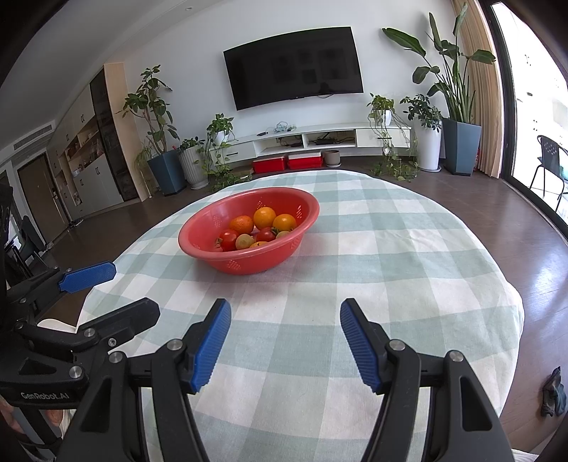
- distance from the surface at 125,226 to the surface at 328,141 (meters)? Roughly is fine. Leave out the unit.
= 2.4
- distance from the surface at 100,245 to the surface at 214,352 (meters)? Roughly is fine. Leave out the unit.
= 2.7
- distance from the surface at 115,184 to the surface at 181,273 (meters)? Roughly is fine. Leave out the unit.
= 3.6
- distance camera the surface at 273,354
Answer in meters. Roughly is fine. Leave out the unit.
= 0.2
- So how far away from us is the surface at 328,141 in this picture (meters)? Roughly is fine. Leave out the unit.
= 2.0
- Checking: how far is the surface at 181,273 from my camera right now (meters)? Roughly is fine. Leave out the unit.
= 0.3
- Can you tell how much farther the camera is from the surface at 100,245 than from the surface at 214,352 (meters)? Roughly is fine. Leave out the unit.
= 1.7
